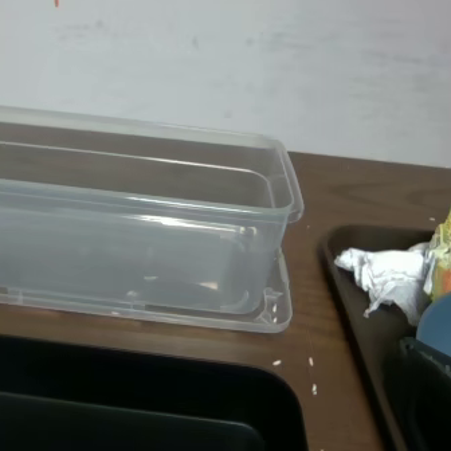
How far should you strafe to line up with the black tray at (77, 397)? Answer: Just about 61 mm to the left.
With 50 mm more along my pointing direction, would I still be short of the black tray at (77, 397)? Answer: yes
